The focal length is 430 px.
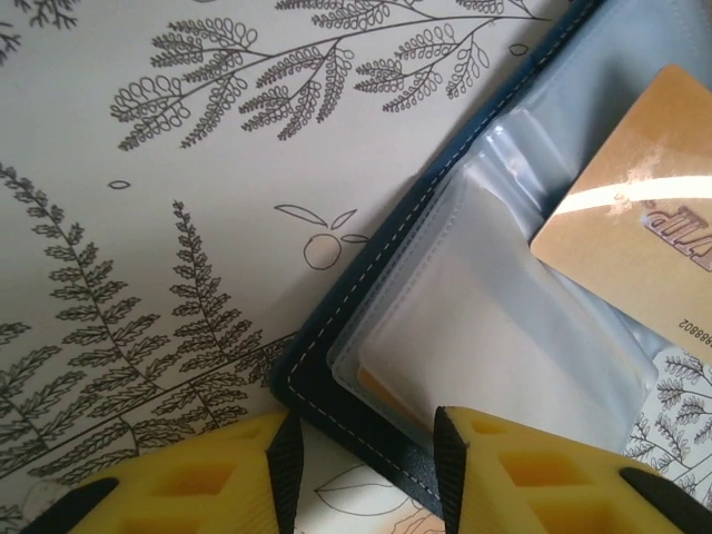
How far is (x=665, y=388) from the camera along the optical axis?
0.502ft

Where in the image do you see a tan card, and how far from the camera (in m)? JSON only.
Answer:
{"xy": [623, 221], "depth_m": 0.111}

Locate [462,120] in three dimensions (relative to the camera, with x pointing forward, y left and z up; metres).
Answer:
(0.108, -0.026, 0.037)

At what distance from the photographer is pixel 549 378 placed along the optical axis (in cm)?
11.2

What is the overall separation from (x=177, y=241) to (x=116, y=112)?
25mm

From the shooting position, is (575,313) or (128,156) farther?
(575,313)

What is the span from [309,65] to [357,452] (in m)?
0.09

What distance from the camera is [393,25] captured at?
9.8 centimetres

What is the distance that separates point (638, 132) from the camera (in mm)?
104

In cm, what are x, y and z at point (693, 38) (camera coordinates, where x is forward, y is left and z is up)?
(12.8, -9.9, 6.8)

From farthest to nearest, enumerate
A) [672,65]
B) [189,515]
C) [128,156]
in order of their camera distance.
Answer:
[672,65] → [128,156] → [189,515]

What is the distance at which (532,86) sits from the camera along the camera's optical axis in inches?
4.19

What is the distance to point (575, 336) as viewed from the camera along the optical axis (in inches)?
4.55

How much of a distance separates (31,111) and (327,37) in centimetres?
5.7

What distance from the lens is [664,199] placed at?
4.32 inches

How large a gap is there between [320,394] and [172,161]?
2.20 inches

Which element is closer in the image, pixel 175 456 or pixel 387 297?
pixel 175 456

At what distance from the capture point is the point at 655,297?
0.394ft
